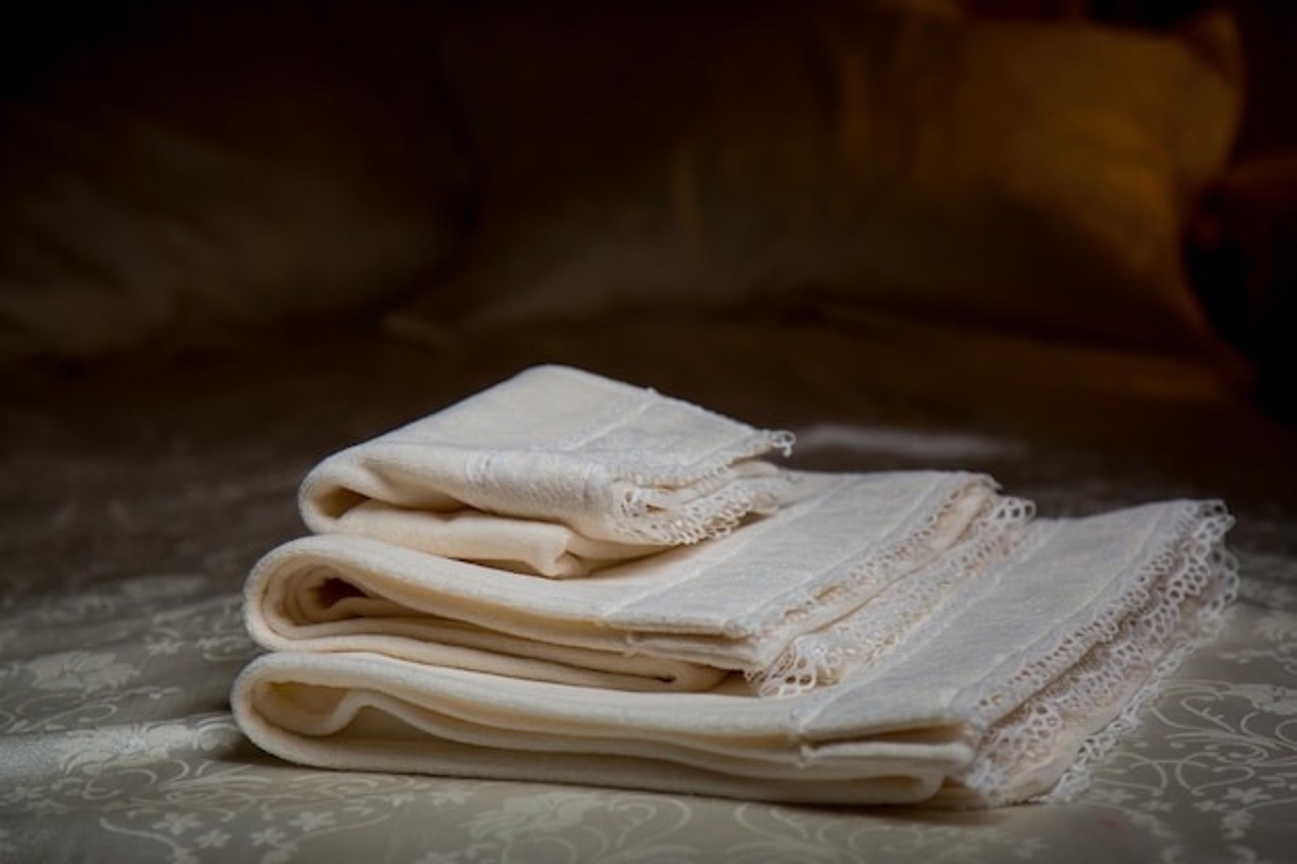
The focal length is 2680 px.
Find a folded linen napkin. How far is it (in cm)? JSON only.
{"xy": [804, 744], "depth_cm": 89.2}
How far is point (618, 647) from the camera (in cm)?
93.5
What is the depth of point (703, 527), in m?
1.01
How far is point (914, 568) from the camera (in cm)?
103.4
